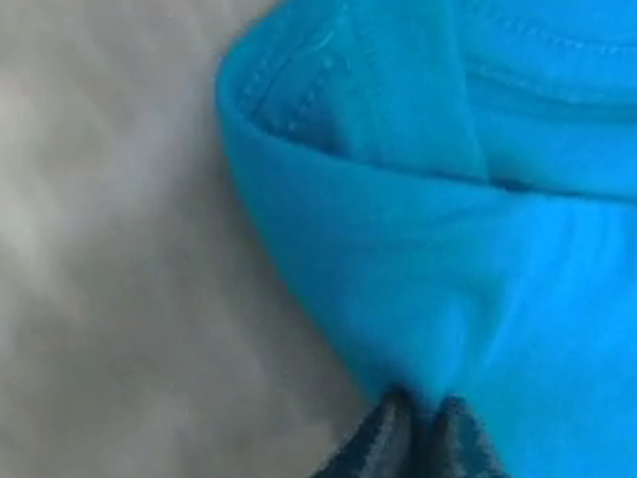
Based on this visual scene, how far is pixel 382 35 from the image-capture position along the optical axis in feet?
0.462

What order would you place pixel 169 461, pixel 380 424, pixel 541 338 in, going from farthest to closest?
1. pixel 541 338
2. pixel 169 461
3. pixel 380 424

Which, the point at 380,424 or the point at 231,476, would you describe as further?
the point at 231,476

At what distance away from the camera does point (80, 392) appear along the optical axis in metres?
0.139

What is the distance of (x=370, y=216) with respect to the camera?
145 millimetres

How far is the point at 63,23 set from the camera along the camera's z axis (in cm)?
12.7

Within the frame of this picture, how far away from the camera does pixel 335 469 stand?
10.9 cm

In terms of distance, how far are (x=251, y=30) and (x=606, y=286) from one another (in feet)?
0.260

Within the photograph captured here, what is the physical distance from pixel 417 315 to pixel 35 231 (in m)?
0.057

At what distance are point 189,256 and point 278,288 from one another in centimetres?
1.5

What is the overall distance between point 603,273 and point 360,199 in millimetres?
53

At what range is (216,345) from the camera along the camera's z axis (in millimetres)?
146

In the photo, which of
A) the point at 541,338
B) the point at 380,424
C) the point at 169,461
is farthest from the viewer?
the point at 541,338

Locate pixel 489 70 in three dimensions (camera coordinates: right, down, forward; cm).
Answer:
(2.7, -2.6, 15.2)

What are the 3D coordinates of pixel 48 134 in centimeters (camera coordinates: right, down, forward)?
(-3.4, -1.3, 12.9)

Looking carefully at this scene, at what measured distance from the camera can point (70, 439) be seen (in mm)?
141

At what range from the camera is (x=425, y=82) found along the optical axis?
14.4 cm

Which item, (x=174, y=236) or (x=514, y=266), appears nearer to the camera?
(x=174, y=236)

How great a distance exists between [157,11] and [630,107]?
0.081m

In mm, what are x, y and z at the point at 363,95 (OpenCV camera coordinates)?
(7, -21, 143)

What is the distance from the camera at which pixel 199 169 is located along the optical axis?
13.8cm

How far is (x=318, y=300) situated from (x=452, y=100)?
1.42 inches
